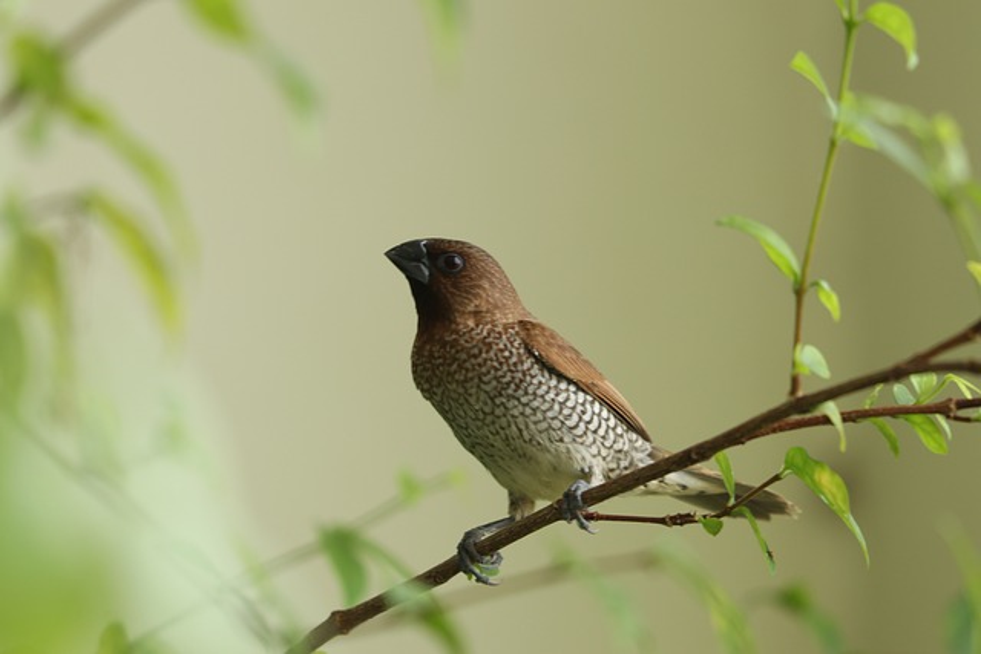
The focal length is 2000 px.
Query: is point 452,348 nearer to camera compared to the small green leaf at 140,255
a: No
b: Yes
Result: a
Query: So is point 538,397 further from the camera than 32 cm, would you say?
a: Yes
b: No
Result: a
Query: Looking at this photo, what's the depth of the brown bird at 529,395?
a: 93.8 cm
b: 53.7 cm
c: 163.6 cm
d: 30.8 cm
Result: b
